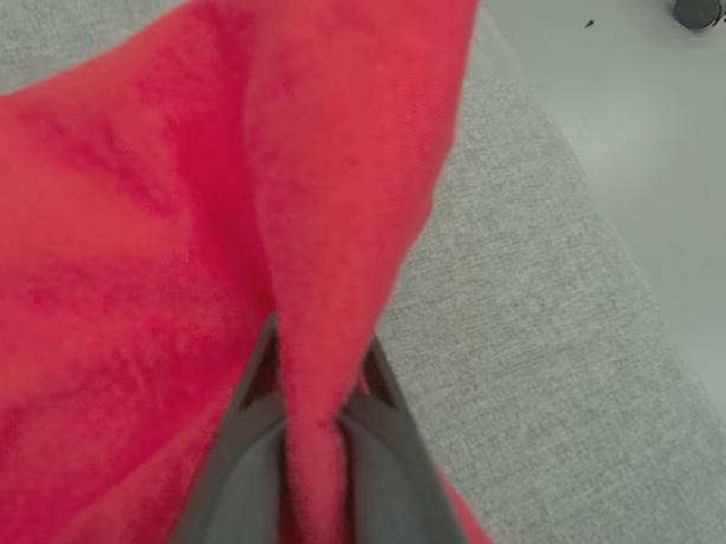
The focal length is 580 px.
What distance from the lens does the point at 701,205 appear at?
0.56 m

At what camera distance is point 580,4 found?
2.078 ft

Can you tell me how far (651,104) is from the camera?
0.60 meters

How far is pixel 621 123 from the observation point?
0.58 metres

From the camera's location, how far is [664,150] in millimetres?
581

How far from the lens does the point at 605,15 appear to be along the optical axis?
2.081ft

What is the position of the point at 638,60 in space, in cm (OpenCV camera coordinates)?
(27.6, -21.5, 61.9)

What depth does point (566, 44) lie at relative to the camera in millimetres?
608

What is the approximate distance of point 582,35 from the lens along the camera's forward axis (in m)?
0.62

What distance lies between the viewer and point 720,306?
0.53 meters
